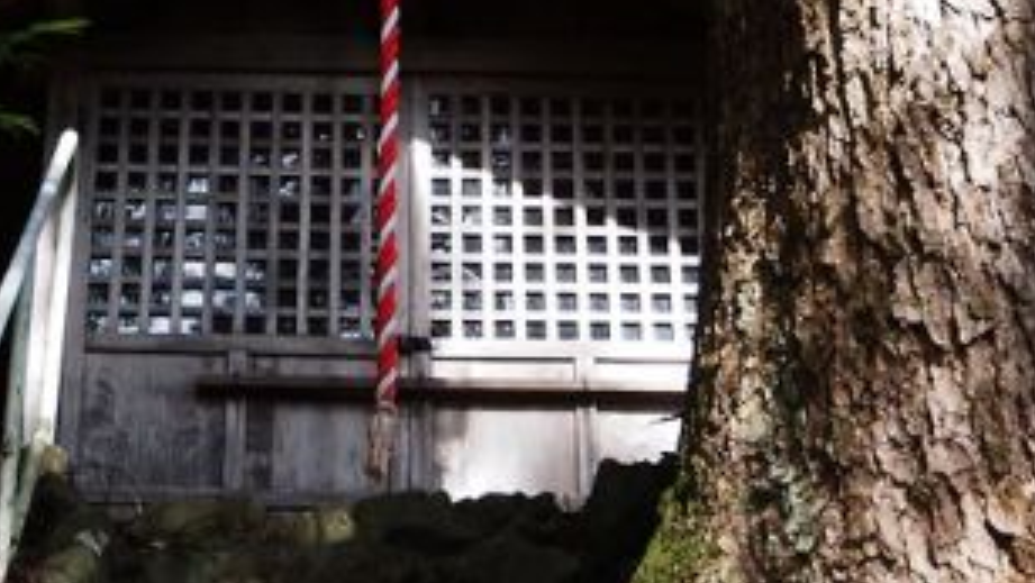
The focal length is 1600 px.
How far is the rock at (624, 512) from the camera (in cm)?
468.4
